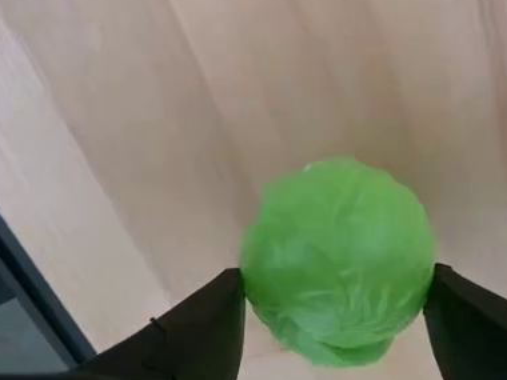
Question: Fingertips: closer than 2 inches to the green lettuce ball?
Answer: yes

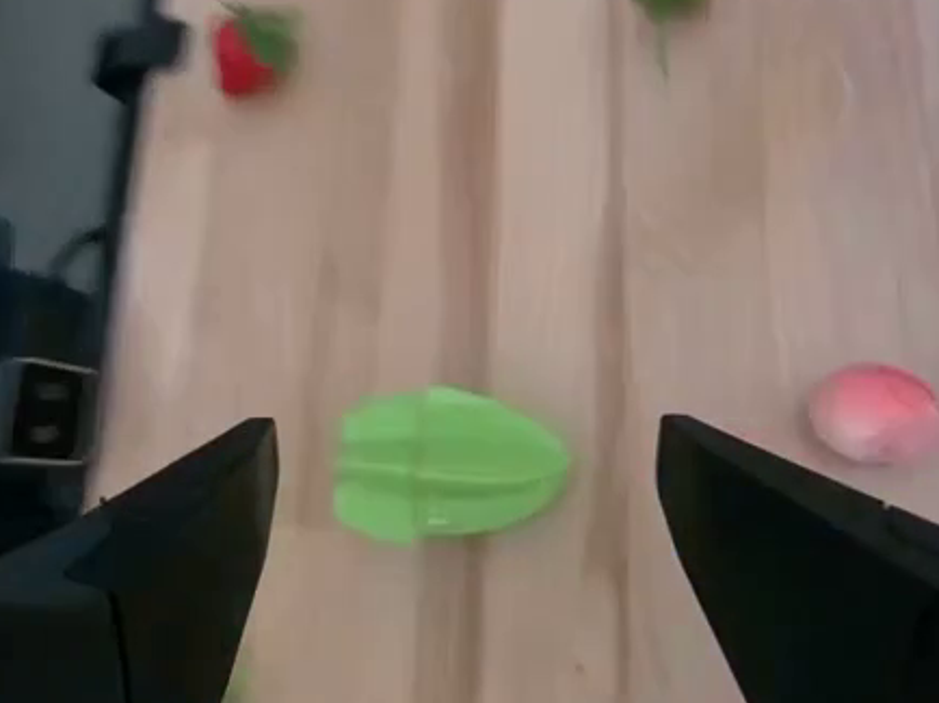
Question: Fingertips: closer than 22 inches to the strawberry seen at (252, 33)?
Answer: yes

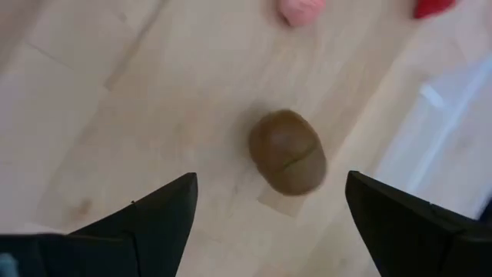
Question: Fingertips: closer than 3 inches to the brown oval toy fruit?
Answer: yes

